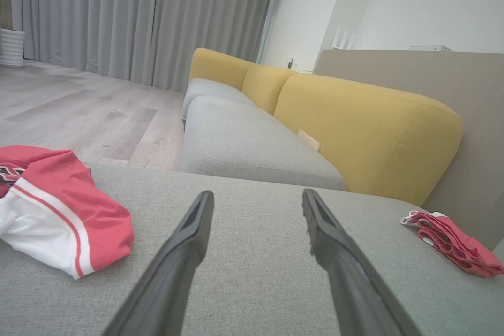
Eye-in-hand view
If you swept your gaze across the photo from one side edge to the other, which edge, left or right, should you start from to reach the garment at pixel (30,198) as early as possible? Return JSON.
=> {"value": "left"}
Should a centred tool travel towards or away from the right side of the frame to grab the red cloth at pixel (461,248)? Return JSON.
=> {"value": "towards"}
